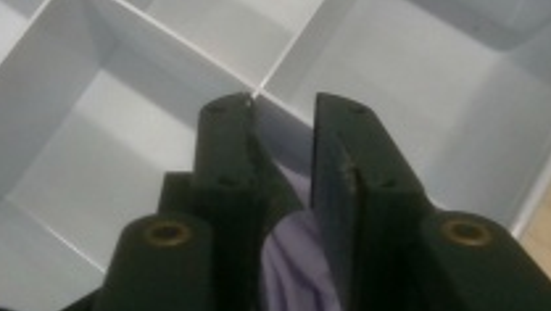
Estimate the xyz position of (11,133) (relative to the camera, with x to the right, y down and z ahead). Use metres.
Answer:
(-0.082, -0.007, 0.171)

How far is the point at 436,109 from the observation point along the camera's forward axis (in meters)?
0.199

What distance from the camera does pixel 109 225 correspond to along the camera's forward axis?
19.2 centimetres

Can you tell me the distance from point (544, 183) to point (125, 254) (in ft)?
0.283

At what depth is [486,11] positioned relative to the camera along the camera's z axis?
7.85 inches

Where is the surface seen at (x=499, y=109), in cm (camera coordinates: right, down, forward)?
(7.3, -1.6, 19.5)

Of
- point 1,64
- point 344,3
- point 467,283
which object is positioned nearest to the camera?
point 467,283

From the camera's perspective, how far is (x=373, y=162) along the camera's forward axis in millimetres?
83

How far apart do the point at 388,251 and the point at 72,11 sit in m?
0.123

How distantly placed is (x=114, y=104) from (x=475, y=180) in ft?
0.406

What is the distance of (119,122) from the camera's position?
0.646ft

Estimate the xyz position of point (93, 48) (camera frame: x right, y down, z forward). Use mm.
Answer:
(-61, -35, 185)

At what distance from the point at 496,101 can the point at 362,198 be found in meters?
0.136

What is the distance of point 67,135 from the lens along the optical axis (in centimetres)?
19.6

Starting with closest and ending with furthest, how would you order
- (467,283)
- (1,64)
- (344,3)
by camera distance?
1. (467,283)
2. (1,64)
3. (344,3)

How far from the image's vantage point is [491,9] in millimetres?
196

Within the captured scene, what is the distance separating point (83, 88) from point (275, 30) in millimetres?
71

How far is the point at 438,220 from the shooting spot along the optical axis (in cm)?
7.5

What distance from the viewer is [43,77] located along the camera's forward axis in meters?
0.168

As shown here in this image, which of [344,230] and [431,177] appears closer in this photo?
[344,230]

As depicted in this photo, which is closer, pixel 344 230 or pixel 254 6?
pixel 344 230

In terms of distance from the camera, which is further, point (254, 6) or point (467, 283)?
point (254, 6)

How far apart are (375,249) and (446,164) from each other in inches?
4.95
